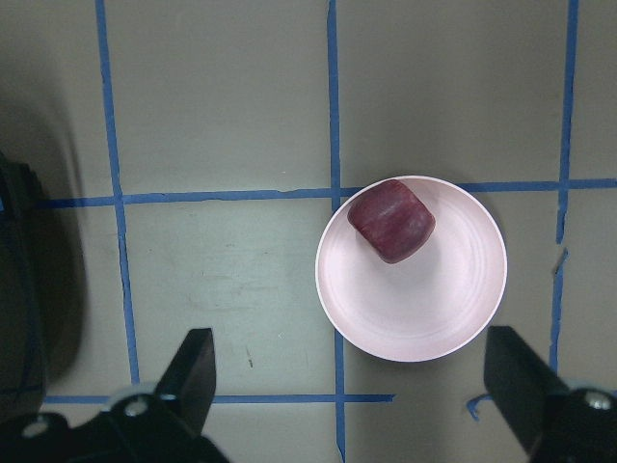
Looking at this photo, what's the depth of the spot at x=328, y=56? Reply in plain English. 460mm, roughly.
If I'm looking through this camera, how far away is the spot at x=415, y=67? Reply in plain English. That's 458mm.
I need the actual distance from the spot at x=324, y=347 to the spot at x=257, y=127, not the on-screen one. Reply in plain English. My estimate is 252mm.
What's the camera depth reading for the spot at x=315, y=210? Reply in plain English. I'd say 484mm.
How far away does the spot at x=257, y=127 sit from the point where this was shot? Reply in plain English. Somewhere near 473mm.
